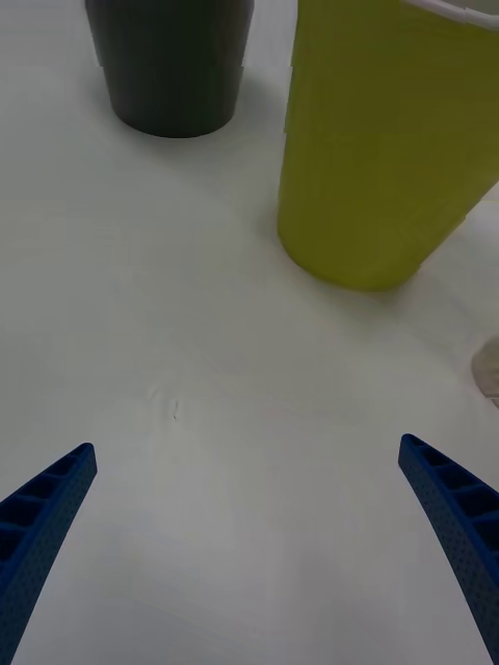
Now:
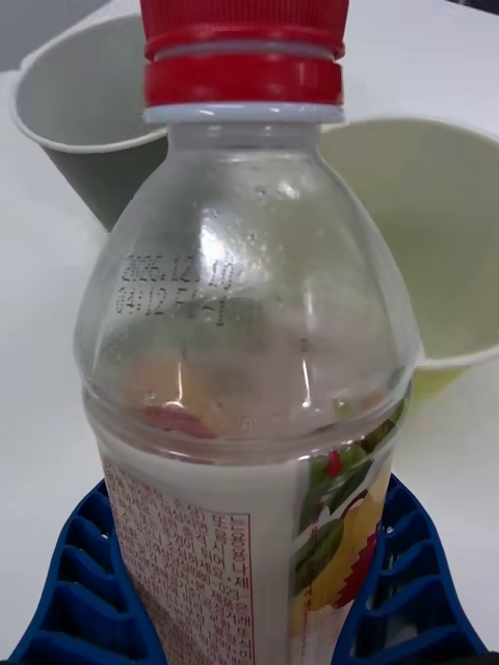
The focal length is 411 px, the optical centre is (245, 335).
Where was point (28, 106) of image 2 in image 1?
out of view
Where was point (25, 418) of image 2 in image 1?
out of view
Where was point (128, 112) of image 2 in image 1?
out of view
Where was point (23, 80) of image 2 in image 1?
out of view
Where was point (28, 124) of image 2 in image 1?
out of view
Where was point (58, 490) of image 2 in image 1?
out of view
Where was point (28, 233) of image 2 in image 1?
out of view
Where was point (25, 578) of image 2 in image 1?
out of view
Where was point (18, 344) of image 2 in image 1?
out of view
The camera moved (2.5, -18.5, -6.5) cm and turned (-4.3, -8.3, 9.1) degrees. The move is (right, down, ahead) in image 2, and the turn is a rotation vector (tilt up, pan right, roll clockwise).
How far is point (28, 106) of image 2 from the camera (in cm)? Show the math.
Same point in image 1: out of view, so can't triangulate
Depth by eye ~ 38.7 cm
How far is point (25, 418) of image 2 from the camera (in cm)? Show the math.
Same point in image 1: out of view, so can't triangulate
Depth by eye ~ 46.0 cm
